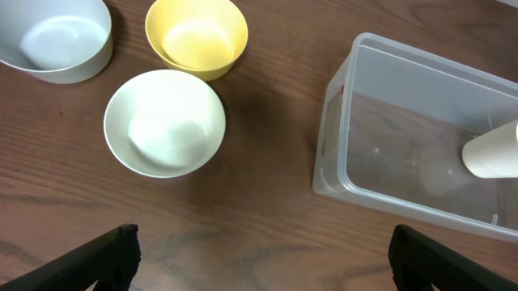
Must the end effector translate rightward to align with the white bowl at (x=164, y=115)?

No.

how much do we shift the wrist sideways to center the fingers on the white cup at (x=490, y=152)

Right 29.7 centimeters.

Sideways and up-down adjustment to point the claw at the yellow bowl at (x=197, y=29)?

Left 8.8 centimeters, up 5.8 centimeters.

How much more forward travel do the fingers need to be level with the white bowl at (x=164, y=115)?

Approx. 22.5 centimeters.

How far does the hand need to go straight ahead to be even with the yellow bowl at (x=197, y=29)?

Approx. 32.3 centimeters.

How much more forward travel do the fingers need to be level with the white cup at (x=490, y=152)?

Approx. 22.9 centimeters.

